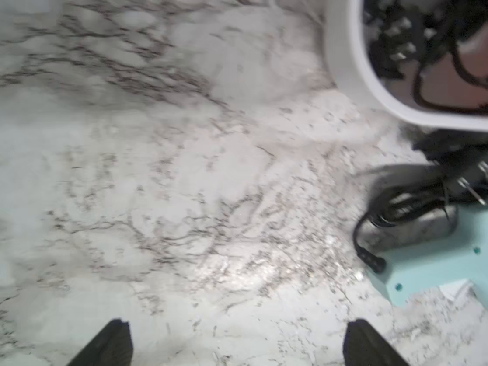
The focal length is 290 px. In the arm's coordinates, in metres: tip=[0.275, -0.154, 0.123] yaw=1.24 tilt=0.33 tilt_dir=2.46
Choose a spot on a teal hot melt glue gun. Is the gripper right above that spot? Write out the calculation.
Teal hot melt glue gun: at (481, 254)
Where the gripper would land: (213, 215)
Gap right in the picture ≈ 0.184 m
Gap up in the picture ≈ -0.025 m
Picture right, in the arm's axes = (cos(yaw), sin(yaw)) = (cos(1.24), sin(1.24)) = (0.325, 0.946)
Picture up, in the arm's axes = (-sin(yaw), cos(yaw)) = (-0.946, 0.325)
Move = gap right × picture right + gap up × picture up = 0.184 × (0.325, 0.946) + (-0.025) × (-0.946, 0.325) = (0.083, 0.166) m
Goal = tip + move = (0.275, -0.154) + (0.083, 0.166) = (0.358, 0.012) m
Length of the move = √(0.083² + 0.166²) = 0.186 m
Lined up (within 0.02 m)? 0.186 ≥ 0.02, so no
